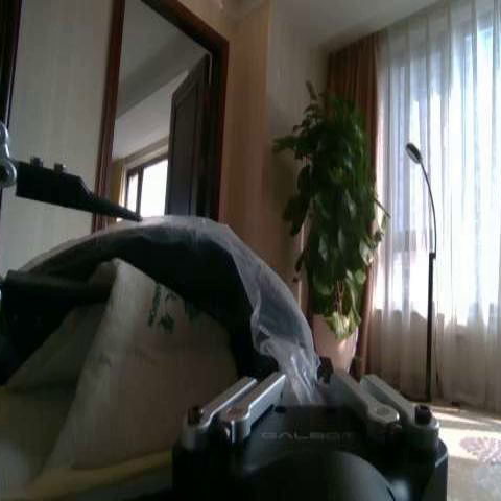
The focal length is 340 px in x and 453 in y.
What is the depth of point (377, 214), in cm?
255.5
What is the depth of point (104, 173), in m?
2.003
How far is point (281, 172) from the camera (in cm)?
267.8
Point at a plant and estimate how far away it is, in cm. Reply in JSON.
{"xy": [335, 195], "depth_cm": 229.6}
